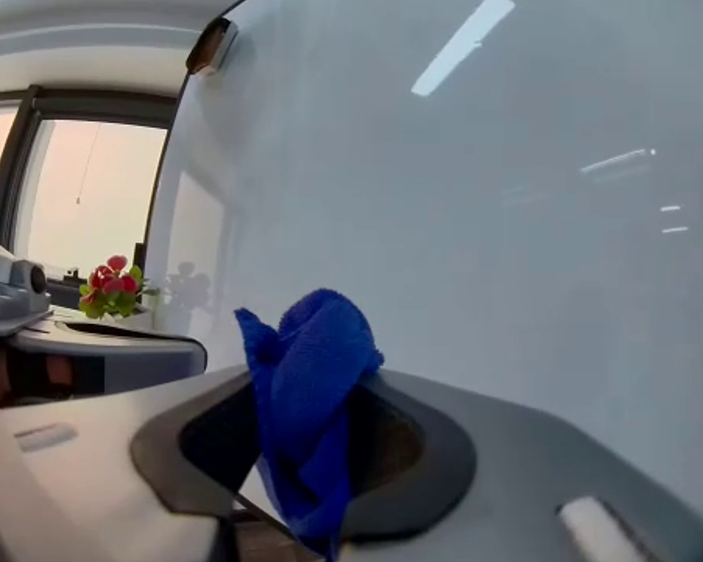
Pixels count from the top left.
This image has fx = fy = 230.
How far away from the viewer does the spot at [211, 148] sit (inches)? The depth is 10.1 inches.
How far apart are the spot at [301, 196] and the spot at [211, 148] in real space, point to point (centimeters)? 19.2 centimeters
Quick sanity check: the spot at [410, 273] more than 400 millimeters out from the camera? No
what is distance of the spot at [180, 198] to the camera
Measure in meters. Maybe 0.287 meters.
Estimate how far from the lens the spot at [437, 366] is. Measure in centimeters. Roughly 16.2 centimeters from the viewpoint.
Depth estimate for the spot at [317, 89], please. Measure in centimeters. The depth is 19.1 centimeters.
